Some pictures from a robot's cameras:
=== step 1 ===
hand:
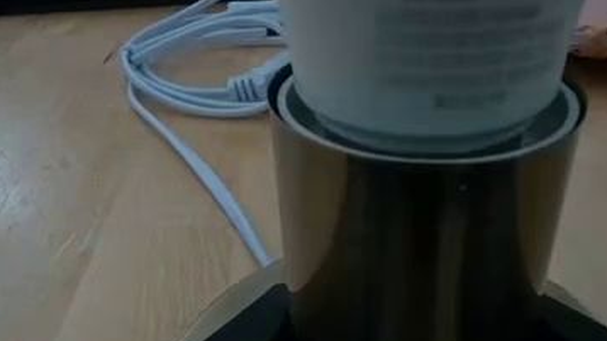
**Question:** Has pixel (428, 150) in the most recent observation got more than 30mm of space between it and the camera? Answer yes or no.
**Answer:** Yes

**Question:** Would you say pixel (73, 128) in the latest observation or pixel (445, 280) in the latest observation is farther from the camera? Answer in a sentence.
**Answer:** Between pixel (73, 128) in the latest observation and pixel (445, 280) in the latest observation, the one lying at greater depth is pixel (73, 128) in the latest observation.

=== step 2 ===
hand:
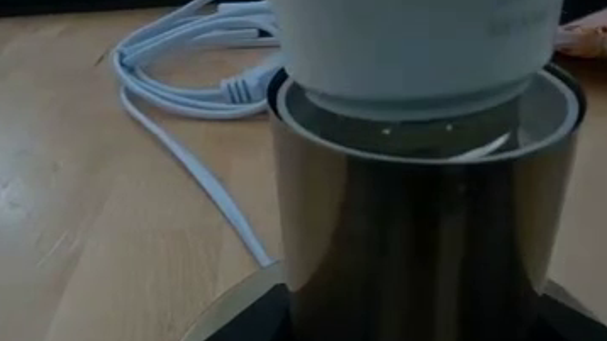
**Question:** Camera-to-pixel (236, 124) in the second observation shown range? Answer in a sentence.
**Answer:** Pixel (236, 124) in the second observation shown appears at a camera distance of 268mm.

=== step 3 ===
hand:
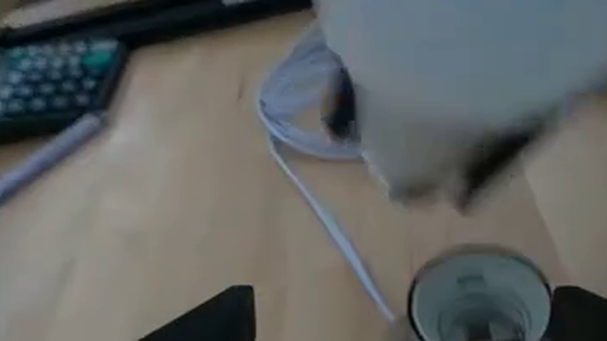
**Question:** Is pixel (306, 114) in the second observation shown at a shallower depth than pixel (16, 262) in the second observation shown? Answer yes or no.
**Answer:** Yes

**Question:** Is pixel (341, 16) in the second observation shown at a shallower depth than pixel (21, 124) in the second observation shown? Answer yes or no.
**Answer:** Yes

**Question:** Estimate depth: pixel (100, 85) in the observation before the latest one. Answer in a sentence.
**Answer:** The camera sees pixel (100, 85) in the observation before the latest one at a depth of 319mm.

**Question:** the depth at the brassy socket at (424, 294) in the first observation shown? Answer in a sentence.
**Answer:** The estimated depth of the brassy socket at (424, 294) in the first observation shown from the camera is 66mm.

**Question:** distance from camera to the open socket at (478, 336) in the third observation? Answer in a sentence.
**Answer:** The range from the camera to the open socket at (478, 336) in the third observation is 143mm.

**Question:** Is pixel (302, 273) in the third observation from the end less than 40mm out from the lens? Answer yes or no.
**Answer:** No

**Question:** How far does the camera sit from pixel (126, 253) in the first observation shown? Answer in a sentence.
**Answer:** From where the picture was taken, pixel (126, 253) in the first observation shown is about 188mm away.

